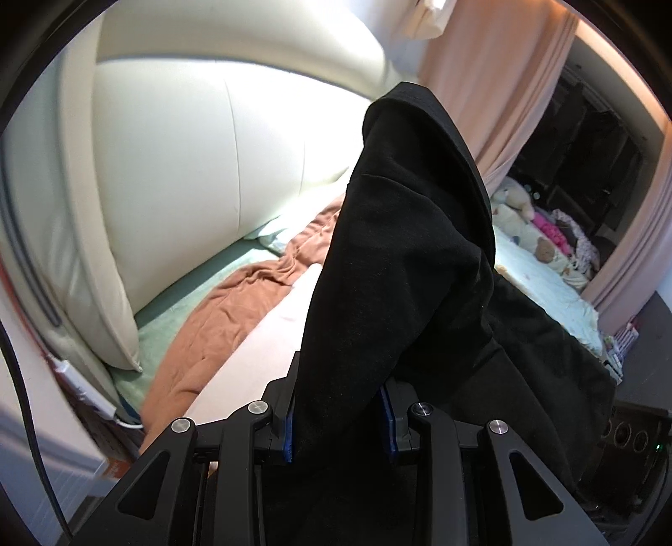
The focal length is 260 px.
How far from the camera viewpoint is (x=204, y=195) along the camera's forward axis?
0.344 metres

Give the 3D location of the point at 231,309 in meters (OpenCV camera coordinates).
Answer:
(-0.185, 0.037, 0.421)

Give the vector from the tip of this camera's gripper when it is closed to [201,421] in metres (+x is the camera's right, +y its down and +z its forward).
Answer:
(-0.161, 0.122, 0.115)

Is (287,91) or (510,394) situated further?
(287,91)

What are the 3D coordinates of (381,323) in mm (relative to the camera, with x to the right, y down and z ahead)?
(14, 12, 85)

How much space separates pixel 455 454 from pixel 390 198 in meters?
0.089

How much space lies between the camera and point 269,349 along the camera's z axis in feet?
1.201

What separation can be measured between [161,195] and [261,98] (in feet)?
0.799

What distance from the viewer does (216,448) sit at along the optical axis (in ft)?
0.201

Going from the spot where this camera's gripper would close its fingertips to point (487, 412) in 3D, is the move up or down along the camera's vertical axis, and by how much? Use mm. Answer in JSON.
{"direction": "down", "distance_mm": 54}

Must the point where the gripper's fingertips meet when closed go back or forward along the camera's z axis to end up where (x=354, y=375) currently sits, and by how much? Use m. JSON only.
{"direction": "back", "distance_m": 0.049}

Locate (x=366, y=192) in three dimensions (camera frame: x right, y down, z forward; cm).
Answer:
(1.1, -3.7, 9.6)

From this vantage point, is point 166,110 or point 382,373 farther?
point 166,110

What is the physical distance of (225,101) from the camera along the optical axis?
28.3 centimetres

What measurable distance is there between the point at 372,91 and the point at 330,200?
1.888ft

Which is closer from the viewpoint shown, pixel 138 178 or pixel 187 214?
pixel 138 178

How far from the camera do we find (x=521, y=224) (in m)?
1.402

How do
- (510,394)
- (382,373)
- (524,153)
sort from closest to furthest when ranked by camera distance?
(382,373) < (510,394) < (524,153)

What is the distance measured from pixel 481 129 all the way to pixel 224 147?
152.2 cm

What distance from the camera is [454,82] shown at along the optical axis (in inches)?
42.21

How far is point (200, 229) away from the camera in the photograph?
14.82 inches

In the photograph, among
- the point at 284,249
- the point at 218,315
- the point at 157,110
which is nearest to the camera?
the point at 157,110

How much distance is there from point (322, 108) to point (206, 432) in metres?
0.684

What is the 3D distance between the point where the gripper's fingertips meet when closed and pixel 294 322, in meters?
0.301

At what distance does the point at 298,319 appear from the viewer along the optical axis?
0.430 m

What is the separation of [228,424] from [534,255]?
182.4 cm

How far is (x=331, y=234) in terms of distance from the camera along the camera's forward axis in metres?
0.584
